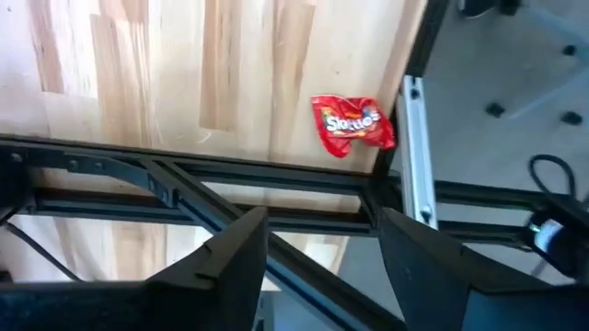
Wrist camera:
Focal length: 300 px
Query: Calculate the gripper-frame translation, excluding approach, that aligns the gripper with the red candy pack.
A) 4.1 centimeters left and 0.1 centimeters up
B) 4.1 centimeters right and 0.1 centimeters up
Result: B) 4.1 centimeters right and 0.1 centimeters up
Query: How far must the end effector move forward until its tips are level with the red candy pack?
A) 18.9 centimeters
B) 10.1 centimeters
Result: A) 18.9 centimeters
